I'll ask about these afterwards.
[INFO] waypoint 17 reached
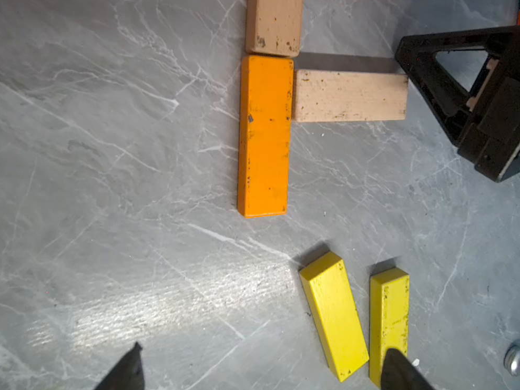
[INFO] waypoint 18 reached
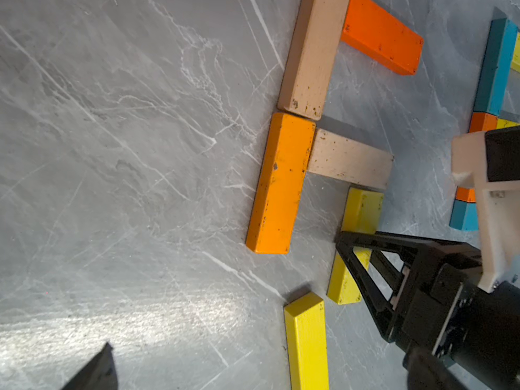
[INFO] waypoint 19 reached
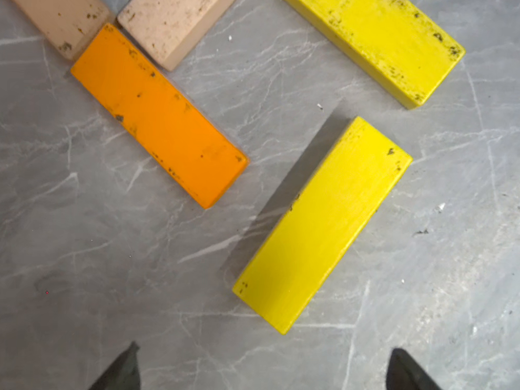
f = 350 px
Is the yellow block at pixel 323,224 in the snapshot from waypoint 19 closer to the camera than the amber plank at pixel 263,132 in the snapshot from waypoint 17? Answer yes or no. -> yes
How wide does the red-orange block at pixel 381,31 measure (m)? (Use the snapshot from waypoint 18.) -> 0.035
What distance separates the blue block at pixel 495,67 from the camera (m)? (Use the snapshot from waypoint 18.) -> 0.364
